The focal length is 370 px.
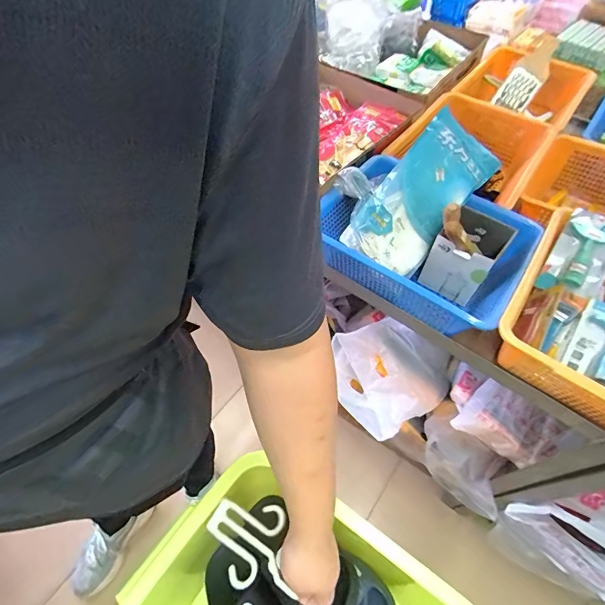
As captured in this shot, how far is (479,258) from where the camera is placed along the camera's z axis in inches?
23.82

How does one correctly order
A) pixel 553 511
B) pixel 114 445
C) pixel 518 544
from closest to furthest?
pixel 114 445 < pixel 553 511 < pixel 518 544

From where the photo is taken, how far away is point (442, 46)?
113.3cm

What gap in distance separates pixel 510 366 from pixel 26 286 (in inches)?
25.58

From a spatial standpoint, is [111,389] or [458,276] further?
[458,276]

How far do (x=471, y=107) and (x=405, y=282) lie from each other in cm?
64.2

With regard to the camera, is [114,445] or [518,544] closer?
[114,445]

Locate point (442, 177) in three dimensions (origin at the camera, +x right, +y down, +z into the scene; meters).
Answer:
(0.258, -0.229, 0.673)

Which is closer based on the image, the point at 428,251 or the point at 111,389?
the point at 111,389

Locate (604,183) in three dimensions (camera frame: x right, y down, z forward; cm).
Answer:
(72.2, -28.5, 87.7)

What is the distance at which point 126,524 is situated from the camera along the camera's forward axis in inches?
40.54

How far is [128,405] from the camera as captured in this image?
14.07 inches

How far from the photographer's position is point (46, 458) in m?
0.31

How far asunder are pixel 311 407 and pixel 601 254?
2.210ft

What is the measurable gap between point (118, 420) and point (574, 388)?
1.973 ft

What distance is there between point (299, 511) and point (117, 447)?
0.20 meters

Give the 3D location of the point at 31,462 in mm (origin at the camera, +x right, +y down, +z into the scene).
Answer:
(-225, 132, 304)

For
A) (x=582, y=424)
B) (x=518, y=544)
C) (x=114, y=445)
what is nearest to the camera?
(x=114, y=445)

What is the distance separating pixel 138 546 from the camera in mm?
1068

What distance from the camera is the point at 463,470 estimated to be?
98.7 cm

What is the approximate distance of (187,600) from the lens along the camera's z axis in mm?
660

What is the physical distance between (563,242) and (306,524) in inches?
26.37

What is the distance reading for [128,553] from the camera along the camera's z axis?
1057 millimetres
